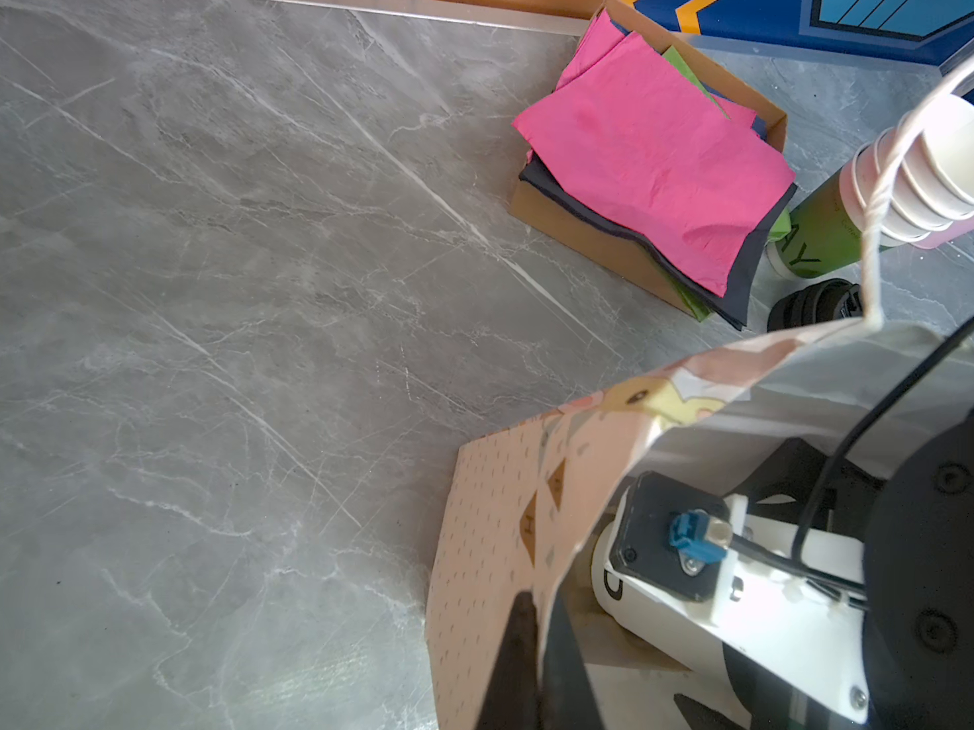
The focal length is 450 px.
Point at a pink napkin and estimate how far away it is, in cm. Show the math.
Position in the image: (676, 172)
Edges: (567, 83), (747, 234)
Size in the image = sqrt((747 - 567)**2 + (234 - 83)**2) = 235 px
True size ~ 19.9 cm
Distance = focal length * true size / size in the image = 450 * 19.9 / 235 = 38.1 cm
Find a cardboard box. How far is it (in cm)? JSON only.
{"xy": [557, 227], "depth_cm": 38.3}
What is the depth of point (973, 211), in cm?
33.0
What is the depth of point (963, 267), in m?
0.550
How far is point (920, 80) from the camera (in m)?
0.622
